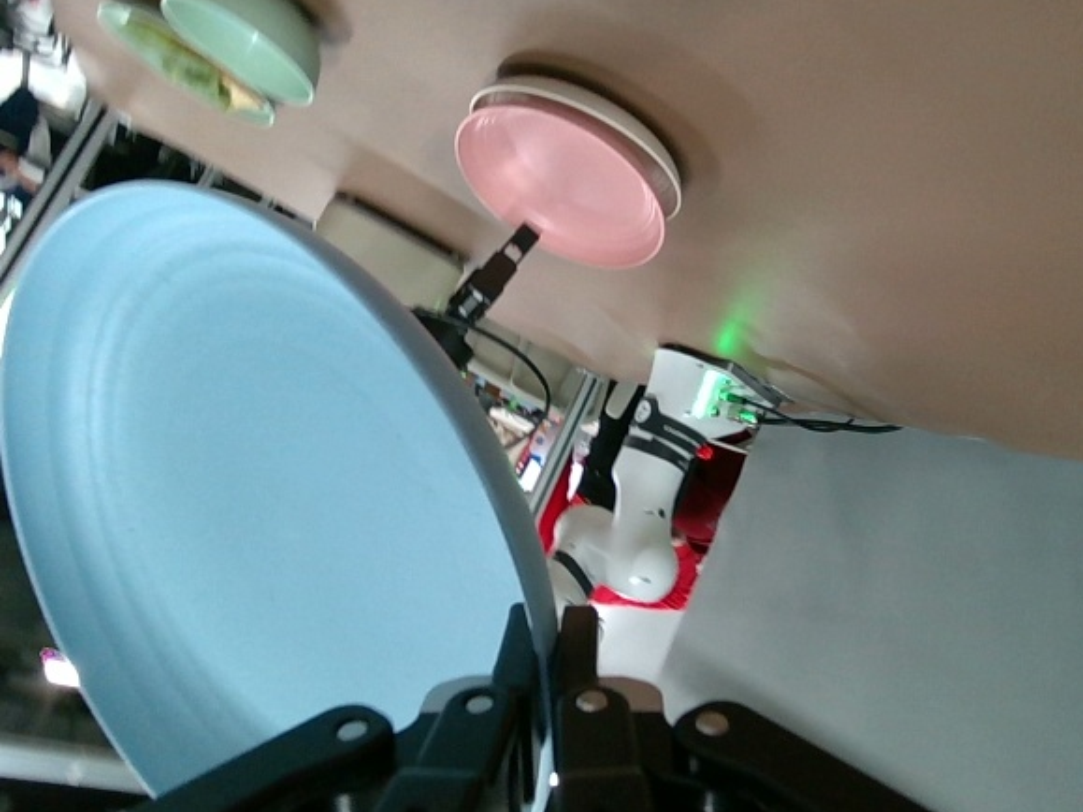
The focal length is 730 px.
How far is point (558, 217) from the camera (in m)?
0.720
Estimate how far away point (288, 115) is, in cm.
93.0
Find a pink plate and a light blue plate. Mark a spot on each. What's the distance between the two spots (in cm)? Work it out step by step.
Pink plate: pixel (547, 165), depth: about 66.0 cm
Light blue plate: pixel (275, 530), depth: about 19.1 cm
Difference in the image plane: about 23.4 cm
Depth difference = 66.0 - 19.1 = 46.9 cm
Distance = sqrt(difference in the image plane^2 + depth difference^2) = sqrt(23.4^2 + 46.9^2) = 52.4 cm
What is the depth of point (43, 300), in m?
0.179
